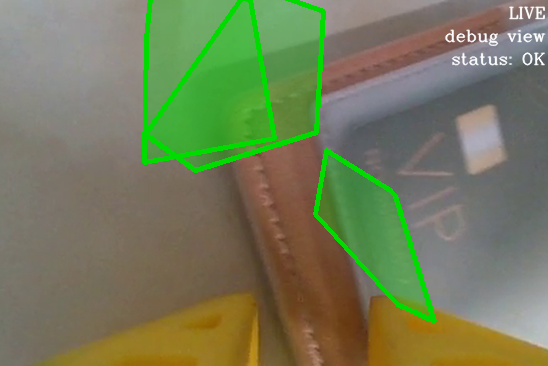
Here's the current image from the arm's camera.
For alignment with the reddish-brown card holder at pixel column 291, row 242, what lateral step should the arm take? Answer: 0.004 m to the left
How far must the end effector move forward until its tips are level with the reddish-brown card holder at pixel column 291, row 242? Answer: approx. 0.006 m
